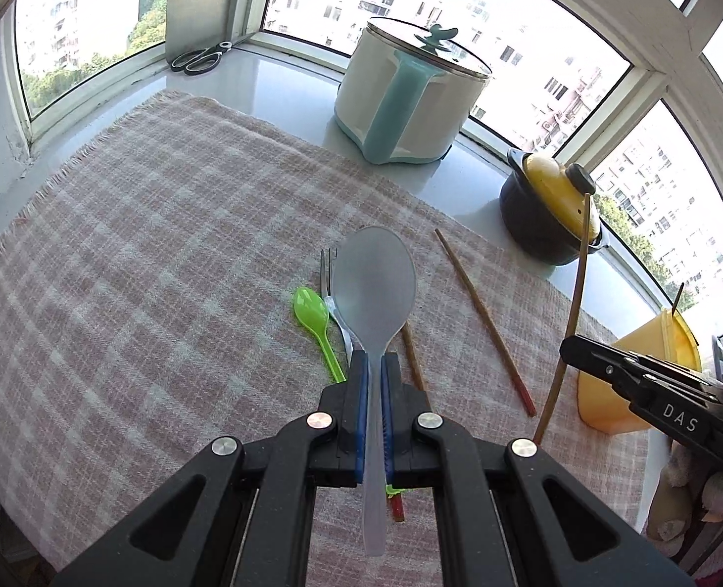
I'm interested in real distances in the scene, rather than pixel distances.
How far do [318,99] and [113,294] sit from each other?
1.226 ft

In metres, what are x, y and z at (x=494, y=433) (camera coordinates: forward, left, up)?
(0.234, -0.117, -0.126)

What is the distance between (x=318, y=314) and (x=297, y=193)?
5.12 inches

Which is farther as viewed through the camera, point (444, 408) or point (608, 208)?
point (608, 208)

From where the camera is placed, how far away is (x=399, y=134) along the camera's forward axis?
26.8cm

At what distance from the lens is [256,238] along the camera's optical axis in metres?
0.25

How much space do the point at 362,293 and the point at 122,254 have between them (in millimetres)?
220

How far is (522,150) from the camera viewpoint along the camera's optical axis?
45.7 centimetres

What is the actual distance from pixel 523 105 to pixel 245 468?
1.886 ft

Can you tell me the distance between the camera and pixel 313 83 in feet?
1.32

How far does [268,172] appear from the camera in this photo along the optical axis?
11.24 inches

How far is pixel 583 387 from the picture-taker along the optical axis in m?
0.28

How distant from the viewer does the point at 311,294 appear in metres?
0.24

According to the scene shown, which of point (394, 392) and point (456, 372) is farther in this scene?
point (456, 372)

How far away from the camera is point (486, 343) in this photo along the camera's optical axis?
0.896ft

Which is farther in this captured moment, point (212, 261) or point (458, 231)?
point (458, 231)

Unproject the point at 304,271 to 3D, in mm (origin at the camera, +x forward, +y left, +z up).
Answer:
(250, 47, 18)

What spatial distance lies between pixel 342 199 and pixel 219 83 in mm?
301

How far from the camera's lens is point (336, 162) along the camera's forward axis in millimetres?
322

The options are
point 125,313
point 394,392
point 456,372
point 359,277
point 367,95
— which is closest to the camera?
point 394,392

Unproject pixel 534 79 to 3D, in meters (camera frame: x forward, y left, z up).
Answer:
(0.346, -0.279, 0.347)

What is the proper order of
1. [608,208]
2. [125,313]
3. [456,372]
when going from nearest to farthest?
1. [125,313]
2. [456,372]
3. [608,208]

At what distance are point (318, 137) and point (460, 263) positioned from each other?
22.7 centimetres
